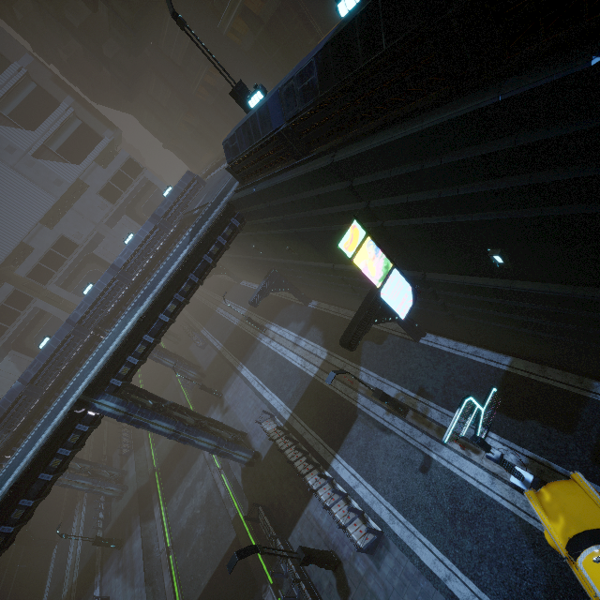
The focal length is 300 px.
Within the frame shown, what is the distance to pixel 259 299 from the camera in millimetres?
24812

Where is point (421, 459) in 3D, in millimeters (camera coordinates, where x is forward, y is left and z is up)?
(13867, -5612, -7389)

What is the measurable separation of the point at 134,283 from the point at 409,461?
88.0ft

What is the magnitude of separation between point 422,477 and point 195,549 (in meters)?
18.5

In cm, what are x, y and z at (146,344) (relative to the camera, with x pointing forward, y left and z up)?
(1612, 824, -239)

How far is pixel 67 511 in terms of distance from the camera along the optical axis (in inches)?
1538

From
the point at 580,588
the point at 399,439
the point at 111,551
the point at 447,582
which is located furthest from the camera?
the point at 111,551

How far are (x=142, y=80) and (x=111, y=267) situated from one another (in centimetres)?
2781

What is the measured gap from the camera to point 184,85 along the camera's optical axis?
37250 mm

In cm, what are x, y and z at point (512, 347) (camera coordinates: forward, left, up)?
(1324, -937, -209)

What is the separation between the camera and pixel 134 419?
16.4m

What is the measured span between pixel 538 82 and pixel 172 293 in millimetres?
16611

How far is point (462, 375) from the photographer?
580 inches

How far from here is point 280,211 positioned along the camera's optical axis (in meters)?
14.2

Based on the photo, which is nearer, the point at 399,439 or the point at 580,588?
the point at 580,588

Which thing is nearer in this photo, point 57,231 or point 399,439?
point 399,439

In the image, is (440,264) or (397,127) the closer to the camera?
(397,127)

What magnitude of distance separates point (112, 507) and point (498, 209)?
4180 centimetres

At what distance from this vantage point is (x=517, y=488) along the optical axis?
1113cm

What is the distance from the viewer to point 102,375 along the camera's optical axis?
49.4 feet

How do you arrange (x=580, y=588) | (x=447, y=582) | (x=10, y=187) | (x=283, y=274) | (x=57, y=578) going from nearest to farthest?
(x=580, y=588) → (x=447, y=582) → (x=283, y=274) → (x=57, y=578) → (x=10, y=187)

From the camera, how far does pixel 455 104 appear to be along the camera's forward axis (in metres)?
5.81

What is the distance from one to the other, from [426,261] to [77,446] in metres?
19.0
